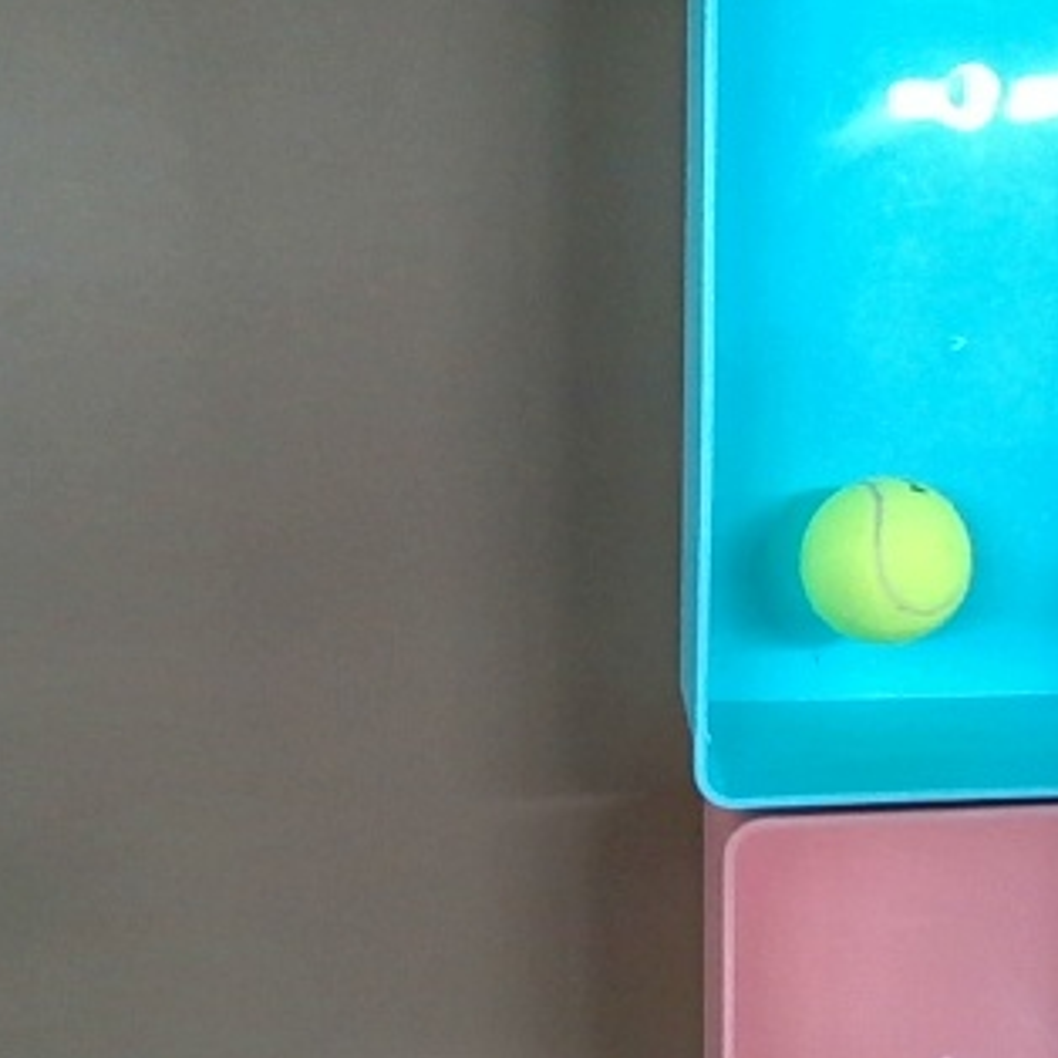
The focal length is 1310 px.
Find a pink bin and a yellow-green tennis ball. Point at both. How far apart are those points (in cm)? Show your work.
Pink bin: at (1039, 1036), depth ≈ 60.2 cm
Yellow-green tennis ball: at (887, 557), depth ≈ 49.3 cm
Offset in the image plane ≈ 23.9 cm
Depth offset = 60.2 − 49.3 = 10.9 cm
Total distance = √(offset in the image plane² + depth offset²) = √(23.9² + 10.9²) = 26.3 cm
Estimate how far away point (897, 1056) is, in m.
0.603
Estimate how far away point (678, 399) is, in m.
0.536
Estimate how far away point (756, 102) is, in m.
0.512
